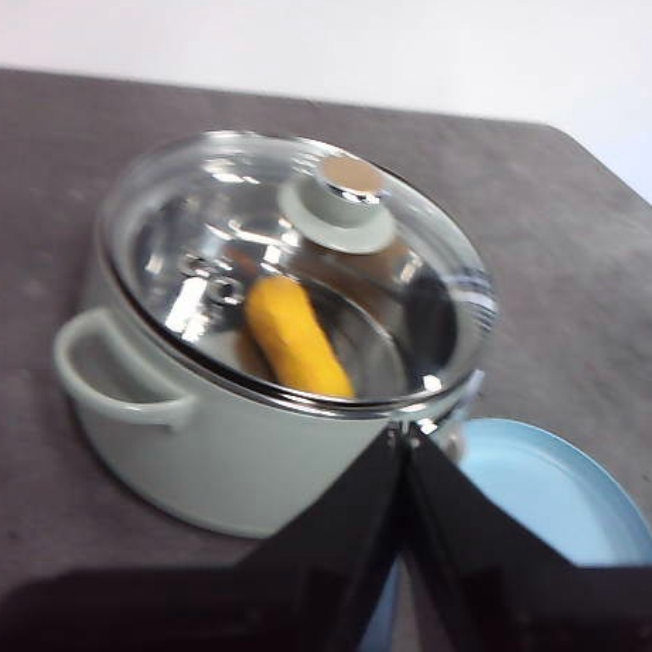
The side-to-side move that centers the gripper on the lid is 5 cm left.
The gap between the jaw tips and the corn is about 29 cm.
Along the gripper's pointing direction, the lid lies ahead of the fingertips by 26 cm.
